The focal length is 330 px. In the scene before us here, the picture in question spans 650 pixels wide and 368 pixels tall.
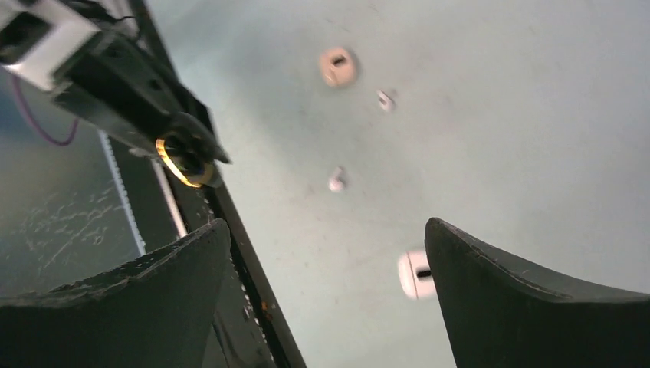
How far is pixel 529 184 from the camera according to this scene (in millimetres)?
385

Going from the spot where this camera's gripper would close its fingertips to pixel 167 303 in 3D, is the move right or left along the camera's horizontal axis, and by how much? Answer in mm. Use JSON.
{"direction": "left", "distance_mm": 44}

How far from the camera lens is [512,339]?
7.8 centimetres

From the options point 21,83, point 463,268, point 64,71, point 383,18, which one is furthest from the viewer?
point 21,83

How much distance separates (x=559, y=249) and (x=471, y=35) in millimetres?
286

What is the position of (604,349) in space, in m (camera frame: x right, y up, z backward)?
(0.047, -0.028, -0.056)

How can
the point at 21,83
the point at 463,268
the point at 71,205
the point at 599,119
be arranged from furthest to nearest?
the point at 21,83, the point at 71,205, the point at 599,119, the point at 463,268

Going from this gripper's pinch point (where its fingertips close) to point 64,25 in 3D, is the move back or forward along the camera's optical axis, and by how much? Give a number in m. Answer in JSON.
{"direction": "forward", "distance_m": 0.080}

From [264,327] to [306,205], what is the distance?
0.552ft

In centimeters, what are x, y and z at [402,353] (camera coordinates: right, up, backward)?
(8.7, -19.9, -38.5)

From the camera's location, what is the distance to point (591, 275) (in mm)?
356

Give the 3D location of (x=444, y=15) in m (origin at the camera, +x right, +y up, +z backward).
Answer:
(0.159, 0.229, -0.444)

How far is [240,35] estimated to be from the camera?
514 millimetres

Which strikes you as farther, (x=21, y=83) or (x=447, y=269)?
(x=21, y=83)

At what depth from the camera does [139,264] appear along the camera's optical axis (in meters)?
0.093

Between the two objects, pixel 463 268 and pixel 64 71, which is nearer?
pixel 463 268

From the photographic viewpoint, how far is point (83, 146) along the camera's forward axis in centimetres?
54.3

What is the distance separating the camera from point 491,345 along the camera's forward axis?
0.288ft

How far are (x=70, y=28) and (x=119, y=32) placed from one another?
31mm

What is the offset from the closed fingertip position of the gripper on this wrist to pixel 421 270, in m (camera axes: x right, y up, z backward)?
(0.107, -0.079, -0.224)

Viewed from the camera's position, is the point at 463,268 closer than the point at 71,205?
Yes

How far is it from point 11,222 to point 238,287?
0.433 meters

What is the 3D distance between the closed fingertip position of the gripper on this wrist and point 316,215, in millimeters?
289

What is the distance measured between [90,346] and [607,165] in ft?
1.570

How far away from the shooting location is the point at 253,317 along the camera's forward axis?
0.430 m

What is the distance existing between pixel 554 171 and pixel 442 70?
0.599ft

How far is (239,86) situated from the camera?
1.635 ft
